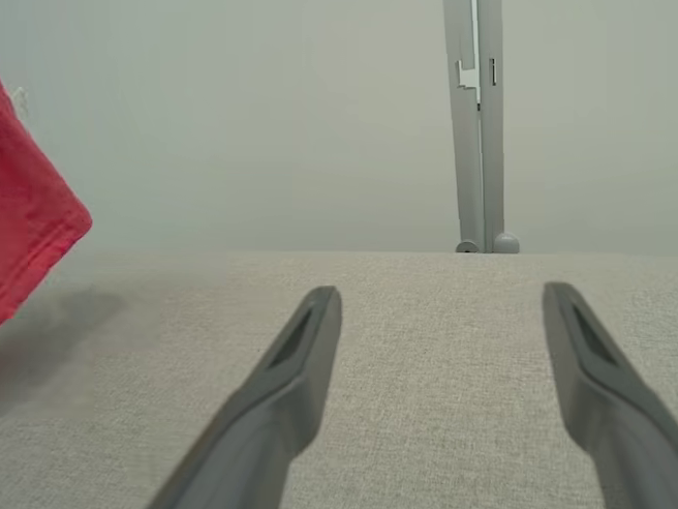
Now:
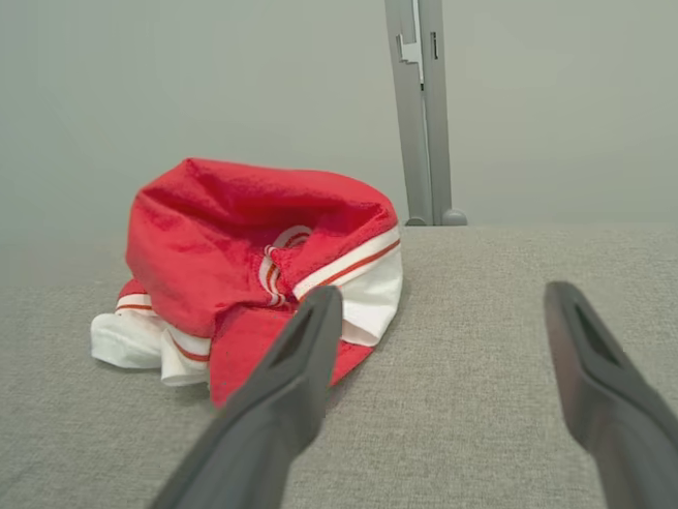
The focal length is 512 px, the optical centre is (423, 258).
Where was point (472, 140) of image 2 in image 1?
[527, 165]
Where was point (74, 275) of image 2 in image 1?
[141, 291]
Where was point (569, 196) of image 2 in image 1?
[627, 223]
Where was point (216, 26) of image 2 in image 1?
[280, 50]
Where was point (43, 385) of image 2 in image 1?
[112, 402]
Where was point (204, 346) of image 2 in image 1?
hidden
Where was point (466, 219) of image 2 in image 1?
[519, 245]
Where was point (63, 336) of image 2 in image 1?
[131, 353]
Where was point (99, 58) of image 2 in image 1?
[168, 80]
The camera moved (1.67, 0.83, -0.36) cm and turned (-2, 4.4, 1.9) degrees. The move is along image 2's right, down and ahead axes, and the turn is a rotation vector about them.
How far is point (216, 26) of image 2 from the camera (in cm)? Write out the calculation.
Match in image 1: (280, 50)
Lens distortion: small
Without the rotation = (280, 50) rotated by (2, -4.4, -1.9) degrees = (227, 29)
Disparity in x = 227 - 216 = 11 px
Pixels from centre = 227 - 423 = -196 px
Depth = (focal length * move right - pixels from centre * move ahead) / disparity = (512 * 1.67 - (-196) * (-0.36)) / 11 = (855.04 - 70.56) / 11 = 784.48 / 11 = 71.3 cm
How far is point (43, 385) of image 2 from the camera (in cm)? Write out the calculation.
Match in image 1: (112, 402)
Lens distortion: too large to triangulate
Depth by eye ~ 30.3 cm
